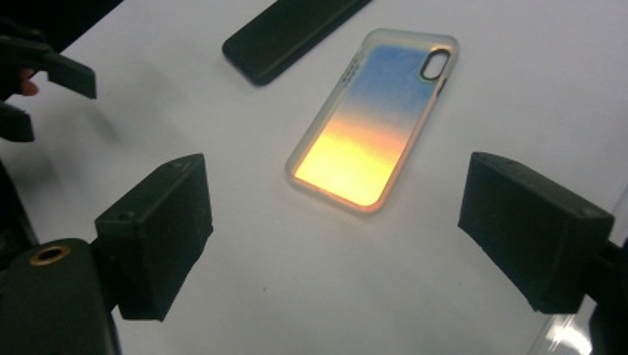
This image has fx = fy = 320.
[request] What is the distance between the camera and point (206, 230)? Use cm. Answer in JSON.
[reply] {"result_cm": 9.4}
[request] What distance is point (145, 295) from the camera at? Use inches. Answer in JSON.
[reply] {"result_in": 2.7}
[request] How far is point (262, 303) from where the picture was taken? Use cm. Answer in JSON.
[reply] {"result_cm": 19.5}
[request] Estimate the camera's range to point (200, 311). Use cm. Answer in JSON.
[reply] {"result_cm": 20.5}
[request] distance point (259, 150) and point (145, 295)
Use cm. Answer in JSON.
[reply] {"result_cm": 18.8}
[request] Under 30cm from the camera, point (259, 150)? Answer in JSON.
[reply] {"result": true}
